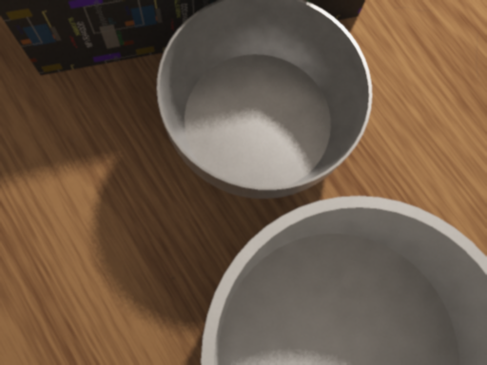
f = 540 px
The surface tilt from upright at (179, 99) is 25°.
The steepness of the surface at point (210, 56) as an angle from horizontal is 65°.
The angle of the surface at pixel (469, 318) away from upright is 3°.
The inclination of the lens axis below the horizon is 74°.
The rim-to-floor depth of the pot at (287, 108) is 4.3 cm.
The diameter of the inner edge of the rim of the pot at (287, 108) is 9.9 cm.
